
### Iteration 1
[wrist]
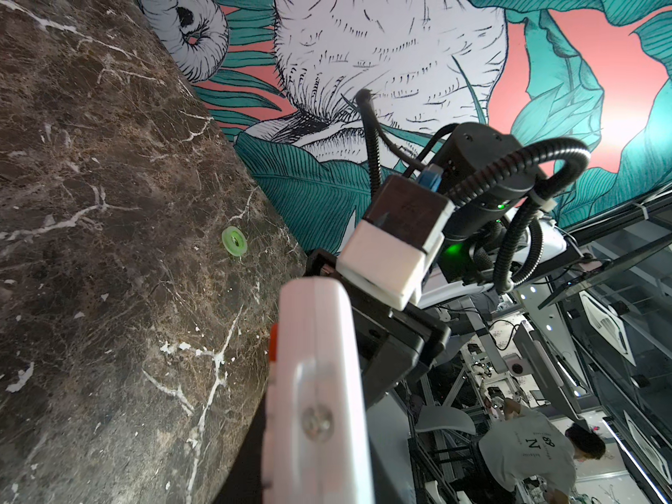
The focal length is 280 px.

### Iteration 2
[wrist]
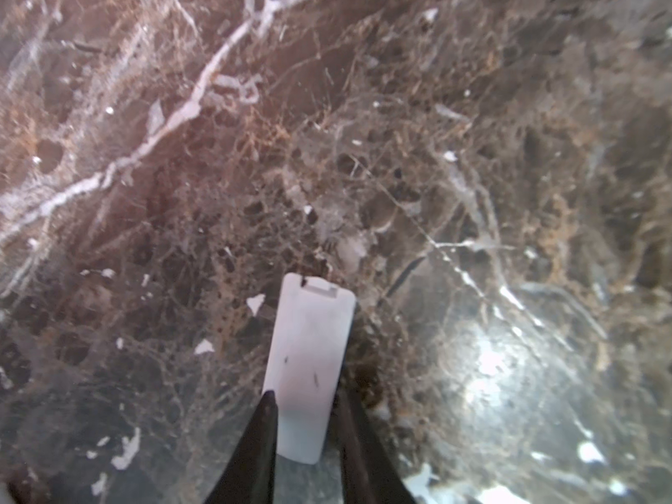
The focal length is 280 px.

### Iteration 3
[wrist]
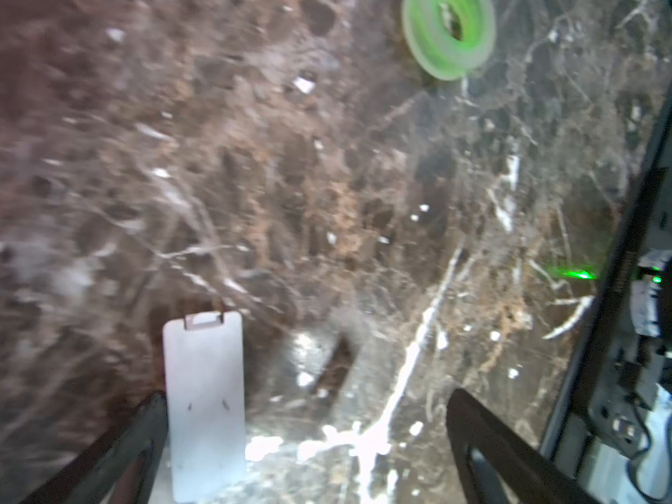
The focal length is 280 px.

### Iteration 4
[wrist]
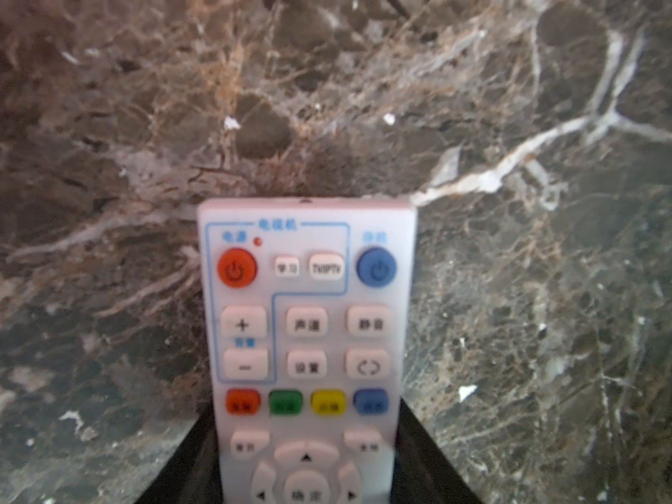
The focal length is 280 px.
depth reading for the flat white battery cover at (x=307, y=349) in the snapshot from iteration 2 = 9.9cm
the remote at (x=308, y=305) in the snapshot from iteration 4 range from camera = 6.1cm
